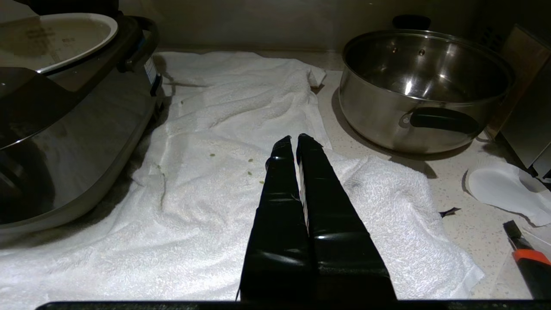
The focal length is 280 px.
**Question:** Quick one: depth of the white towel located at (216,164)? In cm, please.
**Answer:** 40.9cm from the camera.

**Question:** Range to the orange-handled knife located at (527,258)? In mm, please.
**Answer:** About 299mm.

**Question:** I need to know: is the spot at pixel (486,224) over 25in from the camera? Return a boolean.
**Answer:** False

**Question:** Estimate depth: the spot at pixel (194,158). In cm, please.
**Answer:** Roughly 41.8cm from the viewpoint.

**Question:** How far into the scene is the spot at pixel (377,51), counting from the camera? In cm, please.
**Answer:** That's 50.9cm.

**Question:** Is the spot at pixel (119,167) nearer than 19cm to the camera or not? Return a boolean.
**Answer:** False

